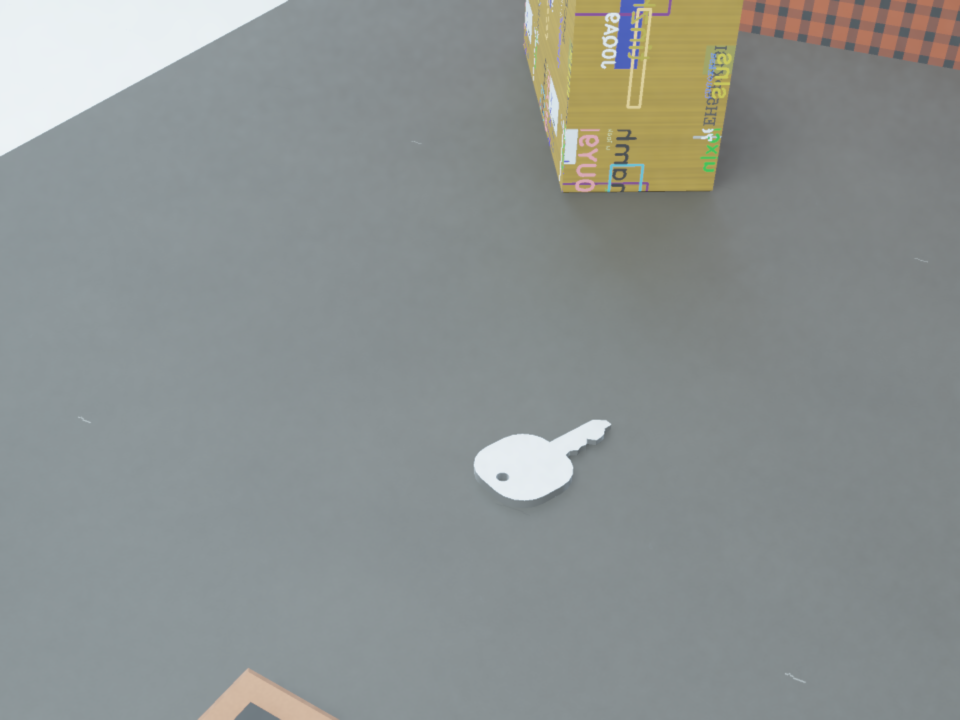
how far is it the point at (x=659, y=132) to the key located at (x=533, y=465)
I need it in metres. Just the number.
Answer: 0.189
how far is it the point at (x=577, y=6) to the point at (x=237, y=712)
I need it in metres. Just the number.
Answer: 0.293
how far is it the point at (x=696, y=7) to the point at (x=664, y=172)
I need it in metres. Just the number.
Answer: 0.070
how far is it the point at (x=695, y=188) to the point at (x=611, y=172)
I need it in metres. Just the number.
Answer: 0.038
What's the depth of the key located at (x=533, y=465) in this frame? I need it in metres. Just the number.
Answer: 0.336
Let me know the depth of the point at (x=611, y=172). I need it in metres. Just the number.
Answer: 0.475
